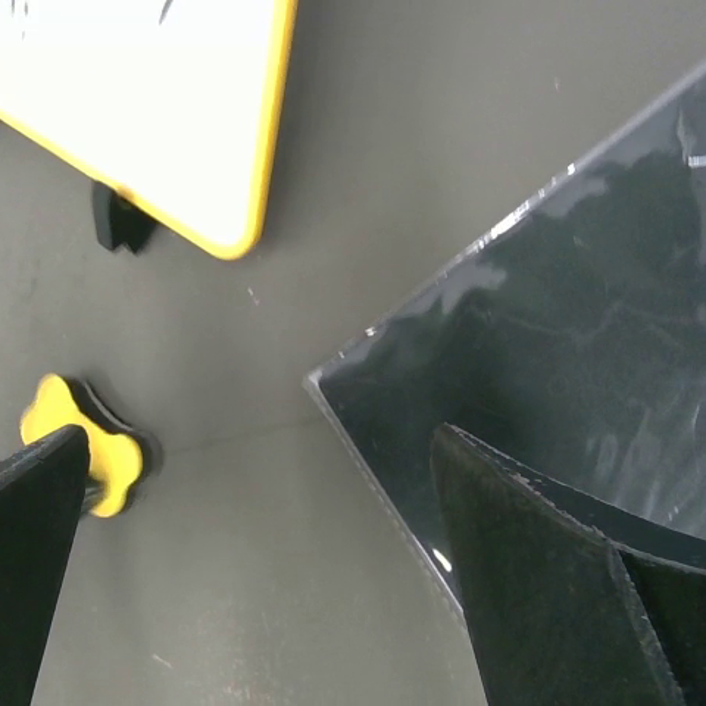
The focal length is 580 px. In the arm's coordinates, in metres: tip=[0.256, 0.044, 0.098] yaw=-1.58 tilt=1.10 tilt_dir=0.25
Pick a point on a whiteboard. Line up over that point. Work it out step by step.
Whiteboard: pixel (153, 94)
Where the gripper would land: (356, 442)
Gap right in the image: about -0.060 m
Gap up in the image: about 0.129 m
Image right, in the arm's axes = (cos(yaw), sin(yaw)) = (cos(-1.58), sin(-1.58)) = (-0.009, -1.000)
Image up, in the arm's axes = (-sin(yaw), cos(yaw)) = (1.000, -0.009)
Move = gap right * image right + gap up * image up = -0.060 * (-0.009, -1.000) + 0.129 * (1.000, -0.009) = (0.130, 0.059) m
Goal = tip + move = (0.256, 0.044) + (0.130, 0.059) = (0.386, 0.103) m
Length of the move = sqrt(0.130^2 + 0.059^2) = 0.143 m
Lined up before moving (within 0.02 m)? 0.143 >= 0.02, so no
